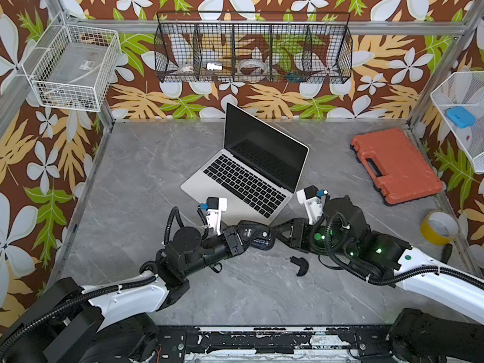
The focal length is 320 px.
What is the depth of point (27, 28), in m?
0.804
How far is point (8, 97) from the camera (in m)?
0.705
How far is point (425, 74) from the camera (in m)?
1.096
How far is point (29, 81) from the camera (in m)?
0.751
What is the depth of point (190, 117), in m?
1.264
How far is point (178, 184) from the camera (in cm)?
104.4
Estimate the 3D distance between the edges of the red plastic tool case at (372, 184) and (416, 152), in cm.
19.8
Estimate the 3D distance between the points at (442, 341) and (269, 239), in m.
0.373
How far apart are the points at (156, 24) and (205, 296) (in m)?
0.766
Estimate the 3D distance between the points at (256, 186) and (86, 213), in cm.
53.8
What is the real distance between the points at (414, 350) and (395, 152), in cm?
60.5
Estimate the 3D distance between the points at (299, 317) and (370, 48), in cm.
82.6
